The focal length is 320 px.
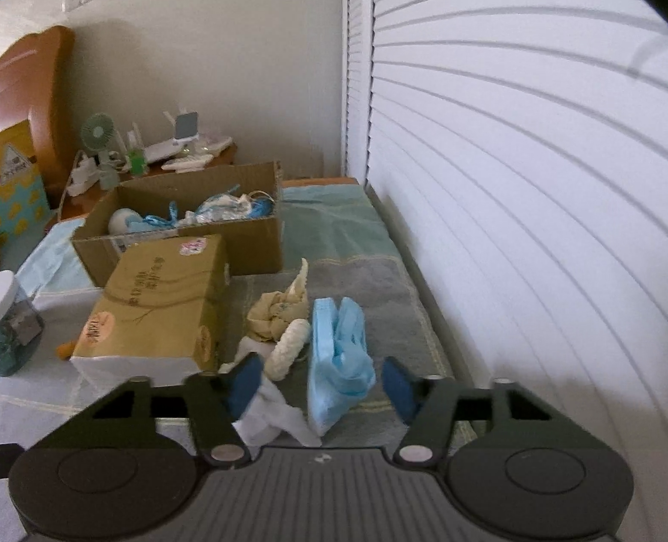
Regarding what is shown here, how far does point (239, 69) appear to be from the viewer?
0.78m

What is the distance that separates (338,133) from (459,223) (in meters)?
0.81

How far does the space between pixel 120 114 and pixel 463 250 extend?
1070 mm

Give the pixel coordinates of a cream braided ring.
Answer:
(288, 347)

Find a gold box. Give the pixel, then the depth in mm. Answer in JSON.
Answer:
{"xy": [157, 306], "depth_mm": 187}

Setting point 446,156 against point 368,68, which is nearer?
point 446,156

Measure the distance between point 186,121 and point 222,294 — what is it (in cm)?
64.6

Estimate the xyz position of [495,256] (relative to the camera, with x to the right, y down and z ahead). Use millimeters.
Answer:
(105, -11, 189)

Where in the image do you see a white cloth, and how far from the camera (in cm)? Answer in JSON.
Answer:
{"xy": [269, 417], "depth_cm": 16.4}

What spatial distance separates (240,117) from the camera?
876 mm

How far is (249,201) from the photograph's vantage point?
0.34 m

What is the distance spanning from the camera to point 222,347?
22.7 cm

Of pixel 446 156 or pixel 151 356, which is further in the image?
pixel 446 156

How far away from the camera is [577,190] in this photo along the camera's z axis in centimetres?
11.2

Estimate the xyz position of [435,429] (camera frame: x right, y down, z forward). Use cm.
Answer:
(2.4, 3.6, 6.4)

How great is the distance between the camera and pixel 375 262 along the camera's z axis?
31.2 centimetres

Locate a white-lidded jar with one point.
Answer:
(10, 323)

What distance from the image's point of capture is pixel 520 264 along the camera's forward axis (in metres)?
0.16

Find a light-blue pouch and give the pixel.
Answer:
(338, 370)

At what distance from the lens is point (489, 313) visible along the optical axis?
0.657 feet

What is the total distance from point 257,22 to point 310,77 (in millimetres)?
246

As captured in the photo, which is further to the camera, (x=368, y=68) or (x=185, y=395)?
(x=368, y=68)

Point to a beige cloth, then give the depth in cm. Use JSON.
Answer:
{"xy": [277, 312], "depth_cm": 22.7}
